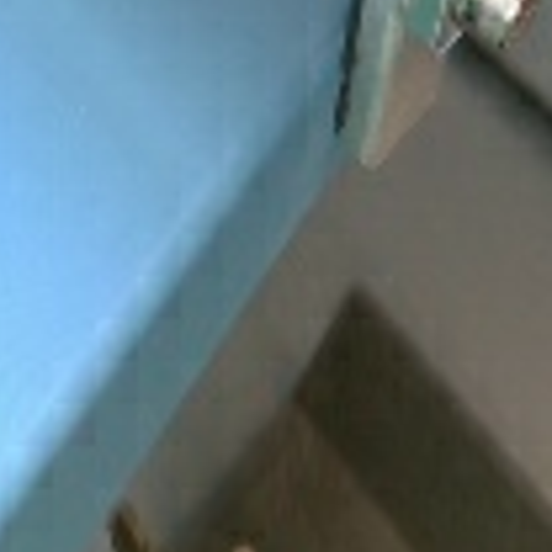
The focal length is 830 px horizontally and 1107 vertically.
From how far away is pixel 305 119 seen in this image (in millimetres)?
134

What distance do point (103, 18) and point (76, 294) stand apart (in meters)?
0.039

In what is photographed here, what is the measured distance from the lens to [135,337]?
0.110 metres

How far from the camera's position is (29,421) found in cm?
10.0

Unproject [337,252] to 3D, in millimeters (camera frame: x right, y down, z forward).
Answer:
(24, -8, 334)

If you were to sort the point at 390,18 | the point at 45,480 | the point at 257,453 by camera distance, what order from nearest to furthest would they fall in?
the point at 45,480, the point at 390,18, the point at 257,453

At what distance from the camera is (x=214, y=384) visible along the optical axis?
1.017 feet

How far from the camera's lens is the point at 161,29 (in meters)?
0.130

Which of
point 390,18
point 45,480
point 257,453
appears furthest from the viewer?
point 257,453

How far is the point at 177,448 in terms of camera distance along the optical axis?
0.300 m

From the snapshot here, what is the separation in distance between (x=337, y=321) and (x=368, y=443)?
0.107 ft

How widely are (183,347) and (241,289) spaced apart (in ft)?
0.057

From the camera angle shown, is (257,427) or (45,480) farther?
(257,427)

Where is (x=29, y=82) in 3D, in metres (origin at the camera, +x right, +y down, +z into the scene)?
(-0.038, -0.022, 0.123)

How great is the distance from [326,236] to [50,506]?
236mm

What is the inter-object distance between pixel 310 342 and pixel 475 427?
0.070 m

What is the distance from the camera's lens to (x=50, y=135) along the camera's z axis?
0.119 metres

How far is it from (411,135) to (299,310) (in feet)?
0.263

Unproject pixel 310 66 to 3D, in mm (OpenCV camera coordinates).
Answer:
(5, -25, 131)

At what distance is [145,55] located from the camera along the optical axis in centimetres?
12.7

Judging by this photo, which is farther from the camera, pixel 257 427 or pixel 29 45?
pixel 257 427

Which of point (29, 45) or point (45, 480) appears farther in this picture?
point (29, 45)

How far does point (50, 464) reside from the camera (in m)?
0.102
